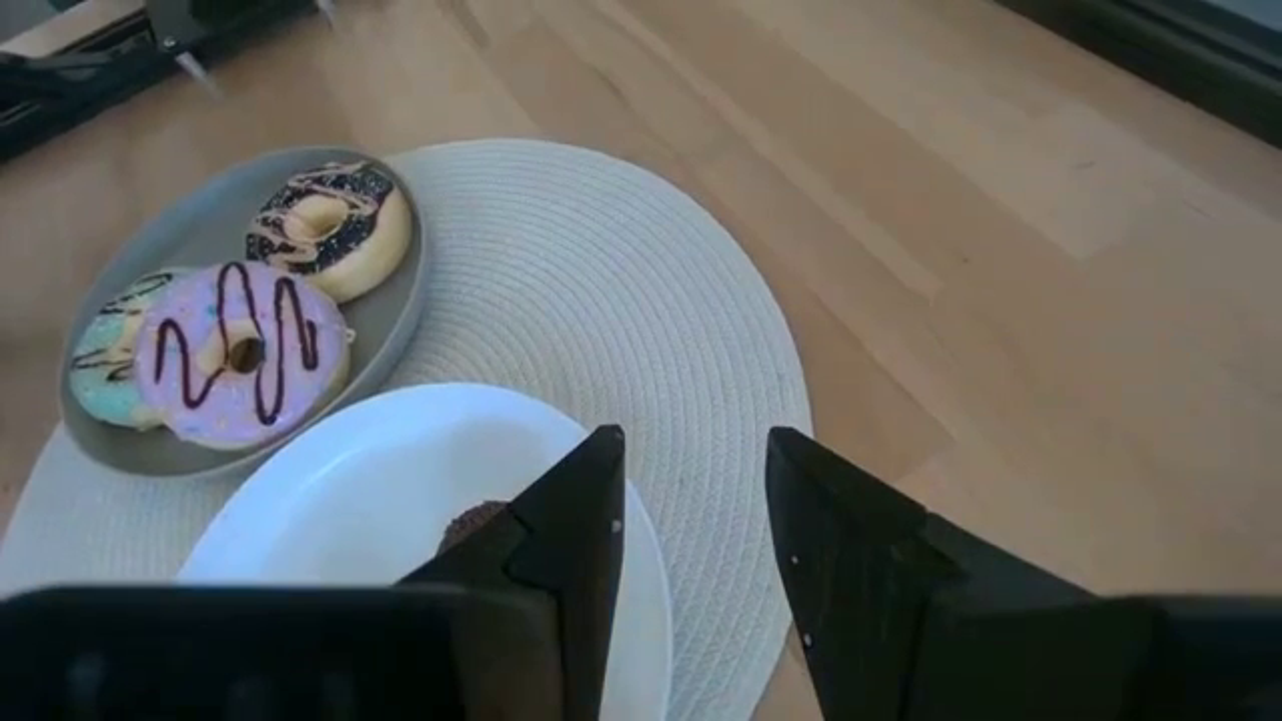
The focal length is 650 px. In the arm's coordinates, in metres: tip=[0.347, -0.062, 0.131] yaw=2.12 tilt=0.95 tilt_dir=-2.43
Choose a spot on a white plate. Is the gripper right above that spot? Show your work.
White plate: pixel (335, 519)
Going straight down, the gripper lands at: (761, 622)
Gap right in the picture ≈ -0.169 m
Gap up in the picture ≈ 0.045 m
Picture right, in the arm's axes = (cos(yaw), sin(yaw)) = (cos(2.12), sin(2.12)) = (-0.522, 0.853)
Picture up, in the arm's axes = (-sin(yaw), cos(yaw)) = (-0.853, -0.522)
Move = gap right × picture right + gap up × picture up = -0.169 × (-0.522, 0.853) + 0.045 × (-0.853, -0.522) = (0.050, -0.168) m
Target = tip + move = (0.347, -0.062) + (0.050, -0.168) = (0.397, -0.230) m
Distance to move = √(0.050² + (-0.168)²) = 0.175 m
Lined up (within 0.02 m)? 0.175 ≥ 0.02, so no
